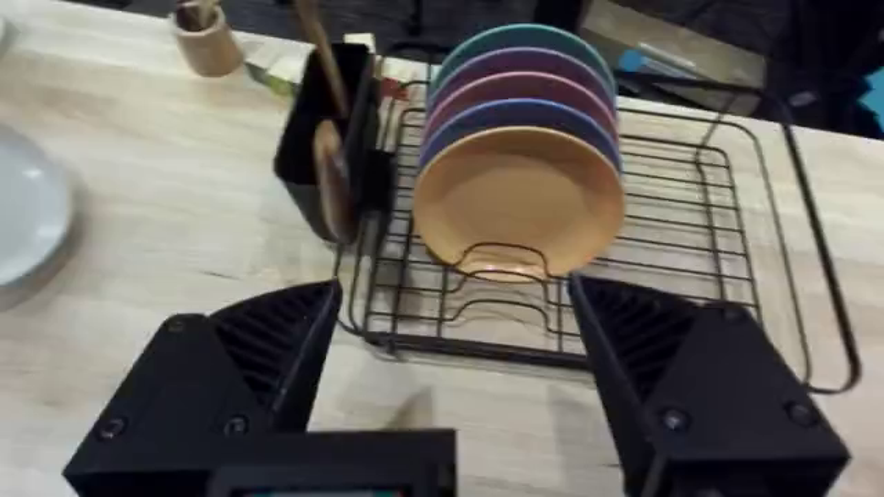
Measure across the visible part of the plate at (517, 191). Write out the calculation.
True size ≈ 17.2 cm
Opposite edges: (415, 204), (623, 204)
Size in pixels = 623 - 415 = 208 px
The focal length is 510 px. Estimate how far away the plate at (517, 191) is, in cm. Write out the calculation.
Distance from the camera = focal length × true size / size in pixels = 510 × 17.2 / 208 = 42.2 cm
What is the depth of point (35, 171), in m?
0.505
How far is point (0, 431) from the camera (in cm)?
40.4
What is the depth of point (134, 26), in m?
0.622
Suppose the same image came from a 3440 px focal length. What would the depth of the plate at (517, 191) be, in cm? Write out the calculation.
Distance from the camera = focal length × true size / size in pixels = 3440 × 17.2 / 208 = 284.5 cm
